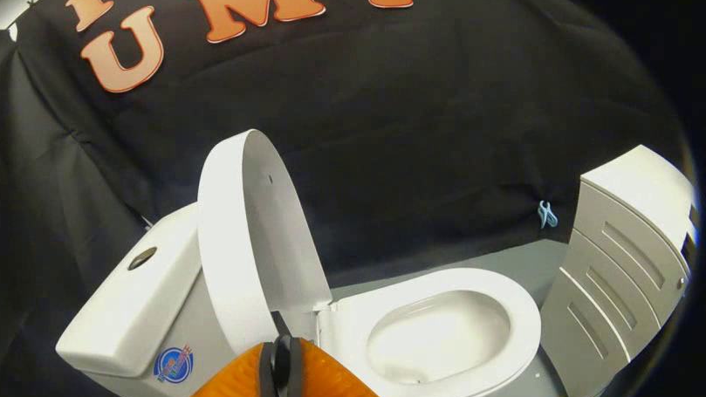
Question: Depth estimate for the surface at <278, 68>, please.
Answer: about 768 mm

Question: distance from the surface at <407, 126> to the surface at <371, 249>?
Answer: about 567 mm

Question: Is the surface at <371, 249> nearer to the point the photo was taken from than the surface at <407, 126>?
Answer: nope

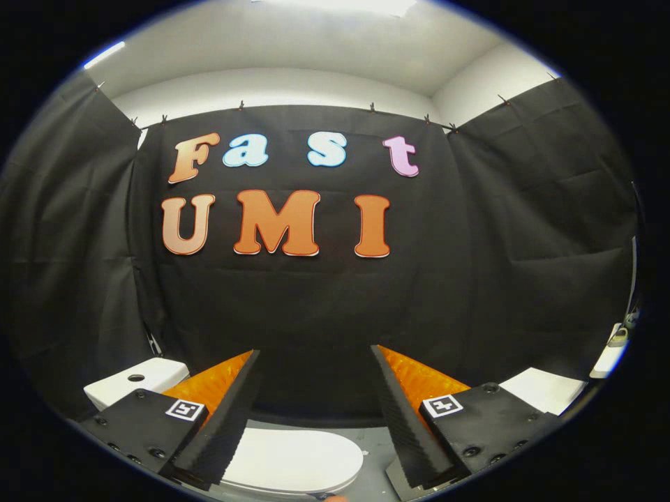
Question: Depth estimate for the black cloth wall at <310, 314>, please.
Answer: about 962 mm

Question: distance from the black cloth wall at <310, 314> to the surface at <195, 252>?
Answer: about 644 mm

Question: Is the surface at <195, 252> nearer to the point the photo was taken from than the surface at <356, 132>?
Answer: yep

